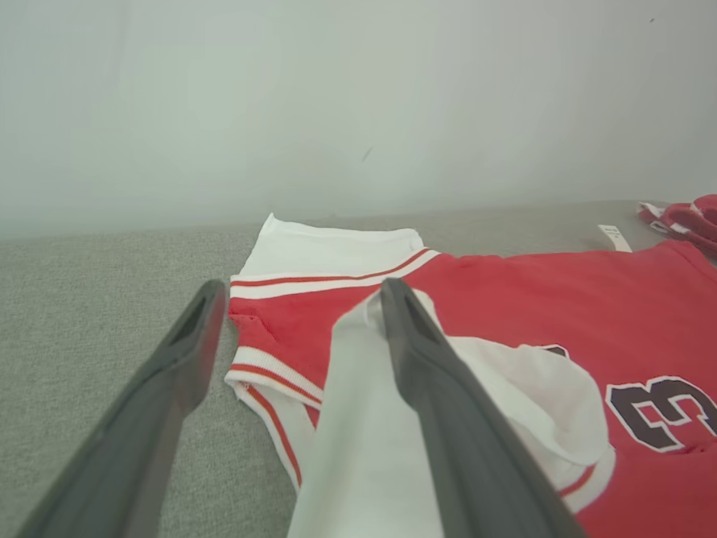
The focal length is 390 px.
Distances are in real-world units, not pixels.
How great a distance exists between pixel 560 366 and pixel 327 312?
12.4cm

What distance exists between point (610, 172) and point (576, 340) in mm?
591

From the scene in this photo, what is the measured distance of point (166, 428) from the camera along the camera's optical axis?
6.6 cm

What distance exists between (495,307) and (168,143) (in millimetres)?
355

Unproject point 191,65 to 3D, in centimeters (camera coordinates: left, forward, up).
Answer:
(16.1, 36.5, 20.0)

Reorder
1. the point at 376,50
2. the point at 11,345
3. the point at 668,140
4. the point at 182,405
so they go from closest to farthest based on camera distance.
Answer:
the point at 182,405 → the point at 11,345 → the point at 376,50 → the point at 668,140

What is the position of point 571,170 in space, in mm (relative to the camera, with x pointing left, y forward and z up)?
(-349, 697, 162)

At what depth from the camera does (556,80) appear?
56.8 centimetres

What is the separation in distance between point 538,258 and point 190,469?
1.008 feet

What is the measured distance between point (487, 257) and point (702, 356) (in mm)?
161

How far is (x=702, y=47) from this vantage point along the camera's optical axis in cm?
65.0

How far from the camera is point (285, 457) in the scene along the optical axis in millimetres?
170

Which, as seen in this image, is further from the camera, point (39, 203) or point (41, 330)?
point (39, 203)

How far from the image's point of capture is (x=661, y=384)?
0.26 meters

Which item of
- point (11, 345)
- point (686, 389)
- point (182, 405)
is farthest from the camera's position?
point (686, 389)

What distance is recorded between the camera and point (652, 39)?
1.960 ft

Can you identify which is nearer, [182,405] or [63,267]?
[182,405]

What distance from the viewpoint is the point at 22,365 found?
0.17 m

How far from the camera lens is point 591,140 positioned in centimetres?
67.3

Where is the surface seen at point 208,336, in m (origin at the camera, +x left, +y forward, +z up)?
(0.034, 0.085, -0.015)

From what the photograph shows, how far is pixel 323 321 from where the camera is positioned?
23.5 centimetres

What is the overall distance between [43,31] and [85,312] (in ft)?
0.89

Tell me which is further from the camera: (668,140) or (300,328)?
(668,140)
